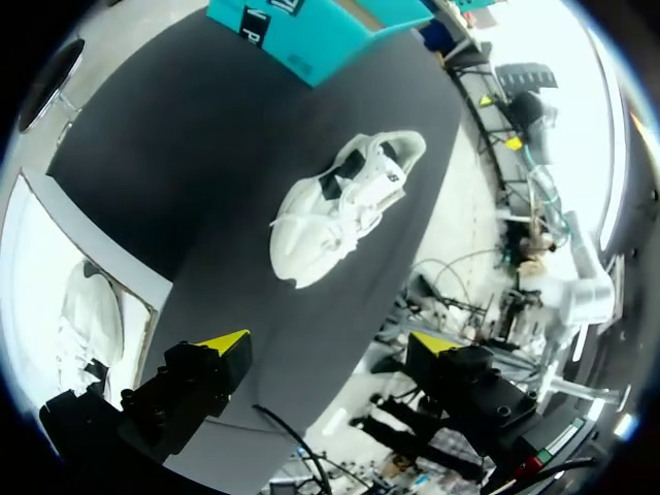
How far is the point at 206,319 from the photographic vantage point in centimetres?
25.8

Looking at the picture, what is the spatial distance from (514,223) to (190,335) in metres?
4.700

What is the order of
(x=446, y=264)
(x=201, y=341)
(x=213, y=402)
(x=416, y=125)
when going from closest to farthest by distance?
(x=213, y=402), (x=201, y=341), (x=416, y=125), (x=446, y=264)

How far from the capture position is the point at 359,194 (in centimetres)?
25.5

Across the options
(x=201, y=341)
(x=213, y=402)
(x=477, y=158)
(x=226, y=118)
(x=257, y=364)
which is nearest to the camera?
(x=213, y=402)

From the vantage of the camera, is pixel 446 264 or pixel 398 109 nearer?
pixel 398 109

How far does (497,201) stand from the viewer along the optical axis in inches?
115.89

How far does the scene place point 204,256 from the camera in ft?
0.821

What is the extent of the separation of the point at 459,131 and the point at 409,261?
2.500 meters

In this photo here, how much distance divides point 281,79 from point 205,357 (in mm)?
373

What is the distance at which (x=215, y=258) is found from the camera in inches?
10.17

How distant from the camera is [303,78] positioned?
0.274 meters

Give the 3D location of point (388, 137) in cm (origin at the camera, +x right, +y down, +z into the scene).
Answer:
(8.7, -17.5, 29.0)

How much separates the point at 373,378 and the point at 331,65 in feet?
6.686

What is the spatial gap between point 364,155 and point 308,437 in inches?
81.89

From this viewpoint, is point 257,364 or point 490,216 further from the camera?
point 490,216

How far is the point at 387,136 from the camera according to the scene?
290 millimetres

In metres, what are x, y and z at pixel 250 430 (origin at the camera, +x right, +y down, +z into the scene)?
(-0.162, 0.356, 0.306)

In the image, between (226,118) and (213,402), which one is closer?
(213,402)

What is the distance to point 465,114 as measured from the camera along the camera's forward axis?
2076 millimetres

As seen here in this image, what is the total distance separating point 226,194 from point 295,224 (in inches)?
4.07

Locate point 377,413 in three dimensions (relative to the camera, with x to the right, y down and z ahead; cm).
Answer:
(50.5, 171.8, 183.9)

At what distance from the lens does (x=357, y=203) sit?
25.6 cm
